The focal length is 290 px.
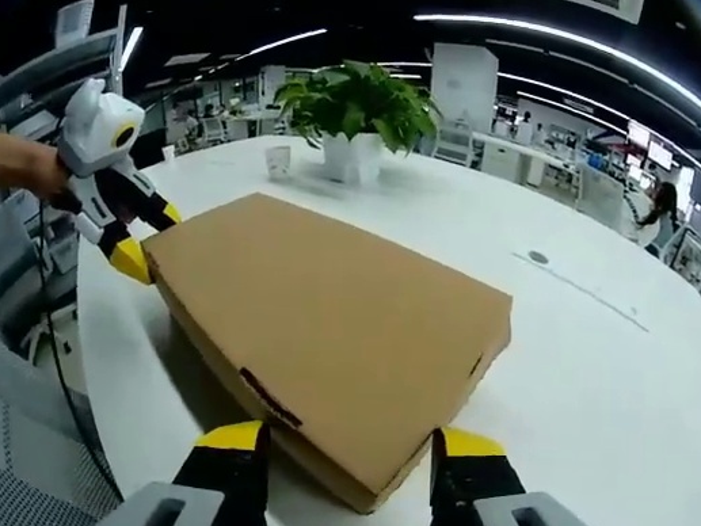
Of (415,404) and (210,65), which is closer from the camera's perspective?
(415,404)

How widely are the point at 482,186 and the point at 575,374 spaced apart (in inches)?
26.86

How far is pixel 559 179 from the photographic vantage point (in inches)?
150.44

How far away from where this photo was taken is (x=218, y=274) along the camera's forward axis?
17.6 centimetres

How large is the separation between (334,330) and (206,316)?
72mm

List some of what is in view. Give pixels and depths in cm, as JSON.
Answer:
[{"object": "small cup", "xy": [281, 160], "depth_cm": 68.8}, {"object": "plant", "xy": [361, 103], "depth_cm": 53.8}, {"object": "round grommet", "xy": [538, 256], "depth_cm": 42.6}]

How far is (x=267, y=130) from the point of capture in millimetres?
5168

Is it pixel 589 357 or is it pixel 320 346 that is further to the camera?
pixel 589 357

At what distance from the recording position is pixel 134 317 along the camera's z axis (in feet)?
0.867

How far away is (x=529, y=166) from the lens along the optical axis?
2844 millimetres

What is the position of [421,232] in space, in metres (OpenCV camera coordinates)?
(0.116, -0.052, 0.463)

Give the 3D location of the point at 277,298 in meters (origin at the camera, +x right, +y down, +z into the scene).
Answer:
(-0.041, 0.020, 0.155)

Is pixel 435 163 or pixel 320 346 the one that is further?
pixel 435 163

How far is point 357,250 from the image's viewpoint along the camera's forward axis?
0.661 ft

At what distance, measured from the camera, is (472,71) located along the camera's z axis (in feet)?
13.176

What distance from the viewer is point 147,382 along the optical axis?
19.5cm

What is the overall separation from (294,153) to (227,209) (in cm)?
84.7

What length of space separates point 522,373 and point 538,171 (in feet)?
15.419
